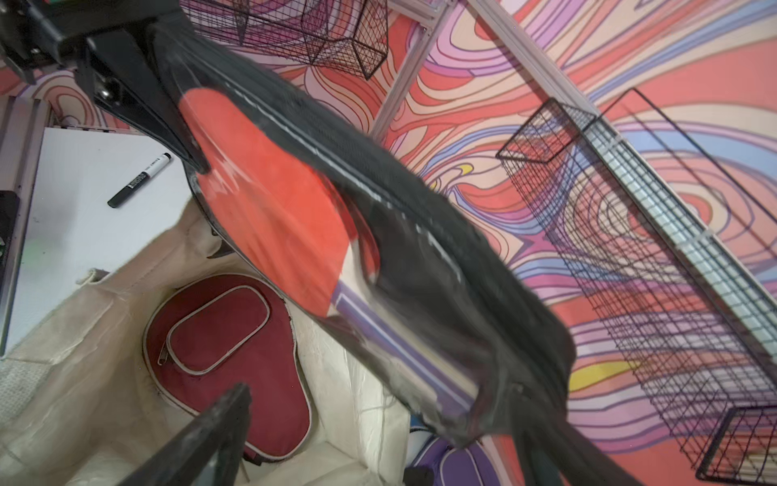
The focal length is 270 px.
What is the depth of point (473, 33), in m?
0.588
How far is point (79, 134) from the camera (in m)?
0.512
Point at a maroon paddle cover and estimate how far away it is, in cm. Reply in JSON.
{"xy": [226, 337], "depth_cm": 42.0}
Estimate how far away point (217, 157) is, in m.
0.178
